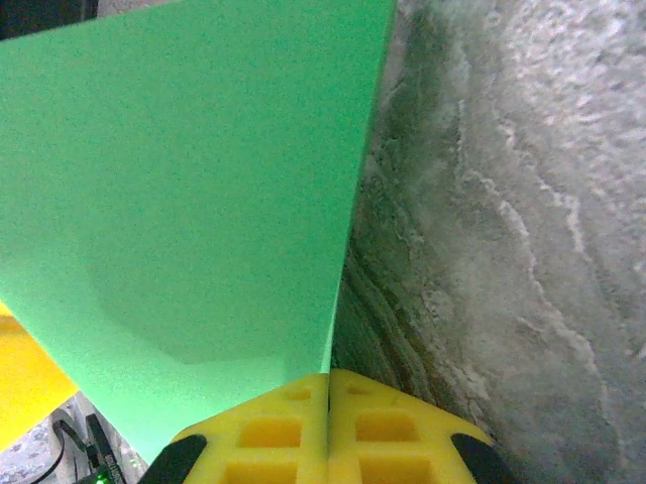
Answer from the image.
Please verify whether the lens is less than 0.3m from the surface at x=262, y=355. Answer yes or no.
yes

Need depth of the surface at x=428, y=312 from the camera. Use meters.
0.077m

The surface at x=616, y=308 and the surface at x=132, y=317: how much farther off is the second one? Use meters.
0.047m

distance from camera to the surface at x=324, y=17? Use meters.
0.075m

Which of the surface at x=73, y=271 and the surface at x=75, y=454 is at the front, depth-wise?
the surface at x=73, y=271

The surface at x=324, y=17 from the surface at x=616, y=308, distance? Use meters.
0.069m

